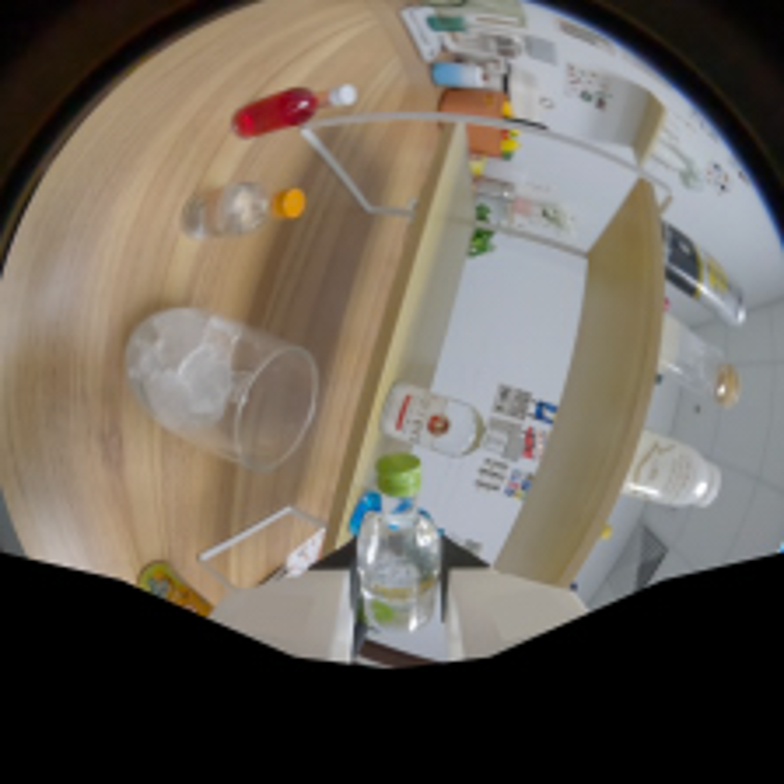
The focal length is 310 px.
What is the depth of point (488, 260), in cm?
186.4
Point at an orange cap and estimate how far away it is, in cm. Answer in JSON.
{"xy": [288, 201], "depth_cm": 13.7}
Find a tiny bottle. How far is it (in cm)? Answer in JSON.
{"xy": [421, 418], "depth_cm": 19.5}
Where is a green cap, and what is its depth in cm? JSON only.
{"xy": [397, 474], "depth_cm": 10.1}
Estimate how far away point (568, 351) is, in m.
1.754
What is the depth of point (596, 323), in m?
0.250
